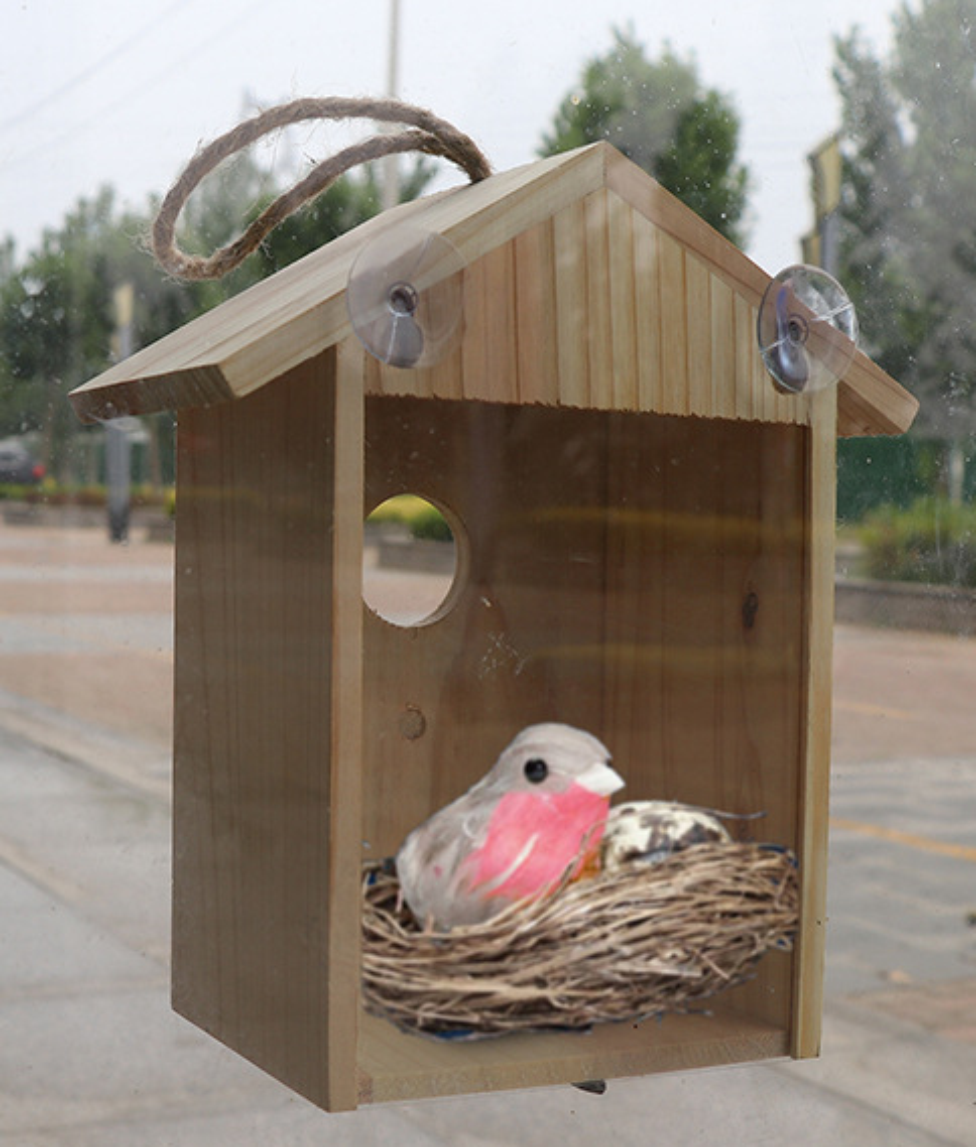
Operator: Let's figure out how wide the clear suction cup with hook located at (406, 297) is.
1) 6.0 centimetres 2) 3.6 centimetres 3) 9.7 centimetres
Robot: 2) 3.6 centimetres
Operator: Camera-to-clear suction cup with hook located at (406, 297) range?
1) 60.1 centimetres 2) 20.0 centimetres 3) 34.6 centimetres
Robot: 1) 60.1 centimetres
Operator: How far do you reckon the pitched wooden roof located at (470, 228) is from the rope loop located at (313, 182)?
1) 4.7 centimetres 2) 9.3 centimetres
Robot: 2) 9.3 centimetres
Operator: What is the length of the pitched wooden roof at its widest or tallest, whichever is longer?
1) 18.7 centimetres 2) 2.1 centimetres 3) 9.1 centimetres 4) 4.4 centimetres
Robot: 1) 18.7 centimetres
